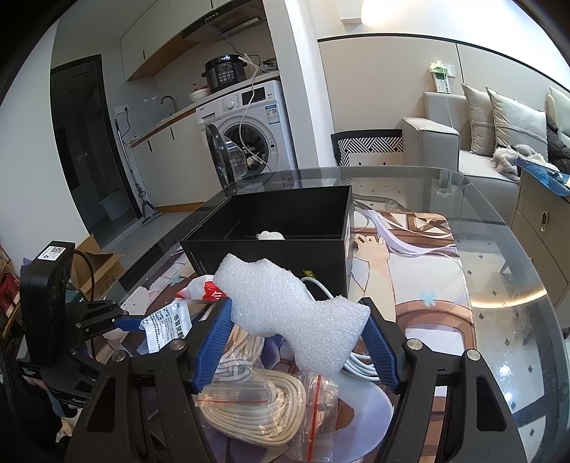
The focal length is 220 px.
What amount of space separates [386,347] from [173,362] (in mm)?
81

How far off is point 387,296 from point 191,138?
1.718m

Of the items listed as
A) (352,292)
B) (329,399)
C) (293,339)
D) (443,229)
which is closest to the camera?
(293,339)

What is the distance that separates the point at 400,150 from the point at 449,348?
5.259ft

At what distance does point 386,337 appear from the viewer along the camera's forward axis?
0.078 metres

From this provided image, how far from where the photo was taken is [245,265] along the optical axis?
12.2cm

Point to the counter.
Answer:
[499, 285]

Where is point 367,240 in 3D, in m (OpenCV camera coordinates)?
(0.095, -0.008, 0.278)

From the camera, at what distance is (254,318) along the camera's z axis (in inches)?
4.13

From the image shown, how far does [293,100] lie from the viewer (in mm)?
976

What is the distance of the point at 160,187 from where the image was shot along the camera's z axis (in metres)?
1.840

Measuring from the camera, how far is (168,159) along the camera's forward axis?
1.594 metres

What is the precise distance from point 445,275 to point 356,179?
0.394 meters

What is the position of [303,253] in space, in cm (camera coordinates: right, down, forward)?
(0.7, 0.6, 18.0)

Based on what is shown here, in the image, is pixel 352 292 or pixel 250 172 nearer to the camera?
pixel 352 292

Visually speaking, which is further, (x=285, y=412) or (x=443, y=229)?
(x=443, y=229)

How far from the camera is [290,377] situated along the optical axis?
0.448 feet

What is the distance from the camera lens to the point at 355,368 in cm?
14.0
